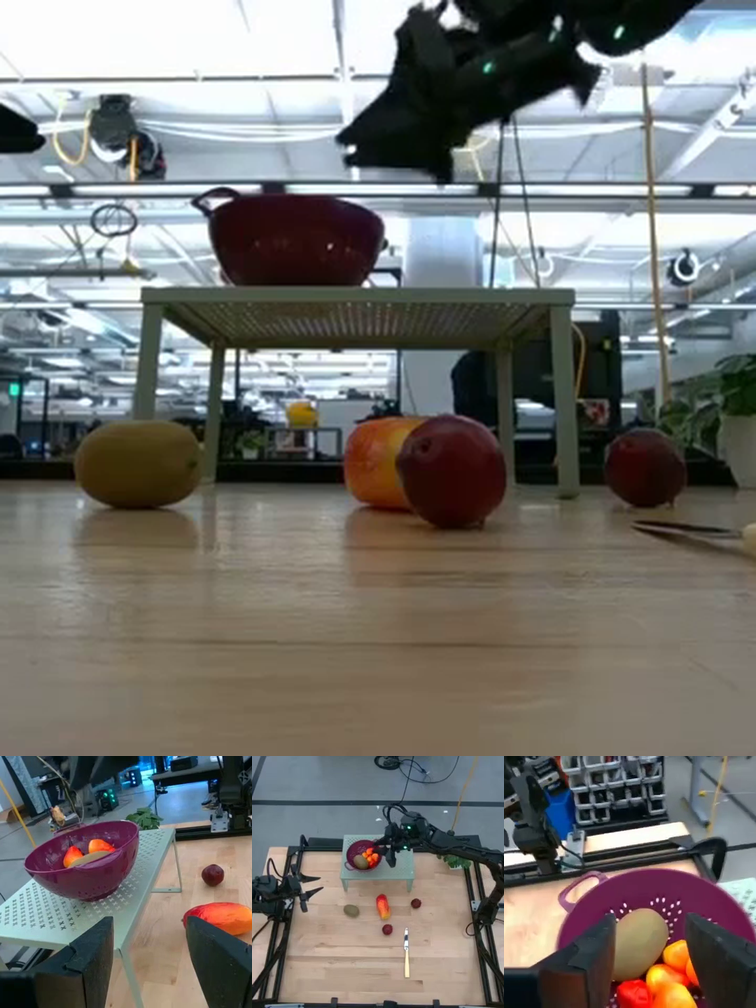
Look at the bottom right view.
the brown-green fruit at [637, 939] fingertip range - 3.6 inches
